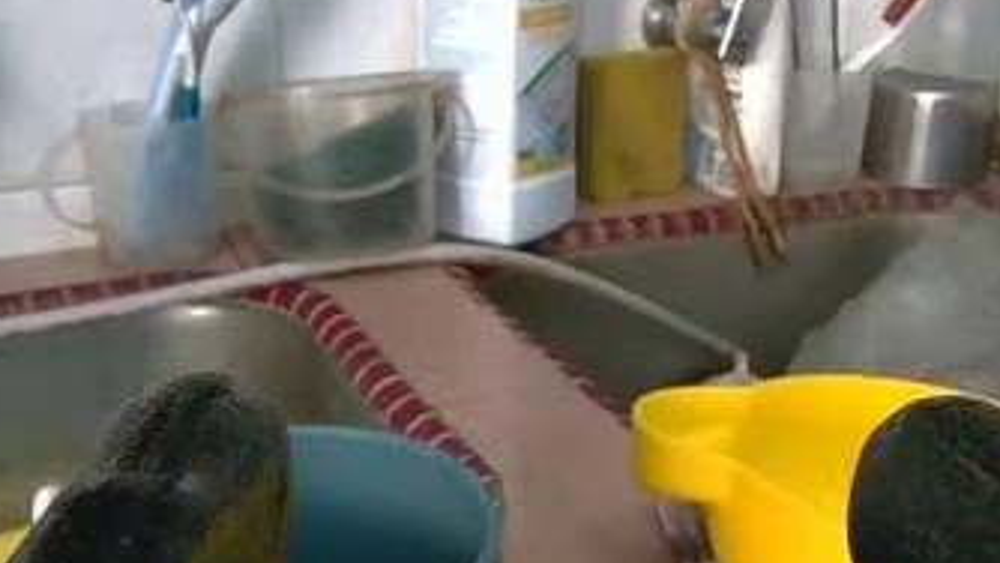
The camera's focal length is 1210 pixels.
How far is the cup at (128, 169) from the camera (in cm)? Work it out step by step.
Physical size: about 8.5 cm
Endpoints: (128, 103), (128, 265)
Size in pixels = 265 - 103 = 162 px
Depth = focal length * physical size / size in pixels = 1210 * 8.5 / 162 = 63.5 cm
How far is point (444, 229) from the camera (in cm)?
68.6
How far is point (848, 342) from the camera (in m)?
0.728
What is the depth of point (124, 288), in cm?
62.5
